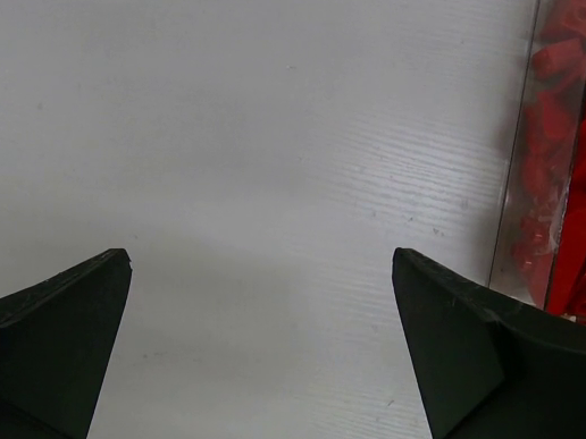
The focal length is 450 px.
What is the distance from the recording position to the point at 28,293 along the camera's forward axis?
0.102 meters

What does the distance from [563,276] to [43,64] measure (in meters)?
0.320

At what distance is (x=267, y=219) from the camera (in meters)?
0.268

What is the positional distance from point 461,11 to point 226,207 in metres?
0.186

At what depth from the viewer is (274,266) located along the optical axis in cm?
26.8

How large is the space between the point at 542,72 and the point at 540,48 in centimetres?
2.1

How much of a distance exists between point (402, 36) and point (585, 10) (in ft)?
0.304

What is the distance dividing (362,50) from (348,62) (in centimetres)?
1.2

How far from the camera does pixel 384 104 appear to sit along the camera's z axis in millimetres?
270

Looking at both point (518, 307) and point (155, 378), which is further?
point (155, 378)

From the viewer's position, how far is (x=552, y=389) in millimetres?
66

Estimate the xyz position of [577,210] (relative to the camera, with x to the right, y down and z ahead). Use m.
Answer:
(0.140, -0.005, 0.223)

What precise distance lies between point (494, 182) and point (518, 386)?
22.0 centimetres

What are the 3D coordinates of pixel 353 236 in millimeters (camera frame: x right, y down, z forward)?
(36, 10, 269)

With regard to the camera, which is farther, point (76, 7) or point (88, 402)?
point (76, 7)

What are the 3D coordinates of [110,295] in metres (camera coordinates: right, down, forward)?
(-0.056, 0.023, 0.134)

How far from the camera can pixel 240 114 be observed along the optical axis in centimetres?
26.7

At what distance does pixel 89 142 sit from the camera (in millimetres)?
264

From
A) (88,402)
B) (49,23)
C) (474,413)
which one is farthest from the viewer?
(49,23)

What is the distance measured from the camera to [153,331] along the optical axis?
26.6 cm

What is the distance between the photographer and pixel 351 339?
26.9 cm

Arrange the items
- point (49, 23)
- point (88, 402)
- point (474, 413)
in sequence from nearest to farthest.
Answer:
point (474, 413), point (88, 402), point (49, 23)

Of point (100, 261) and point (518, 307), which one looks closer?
point (518, 307)
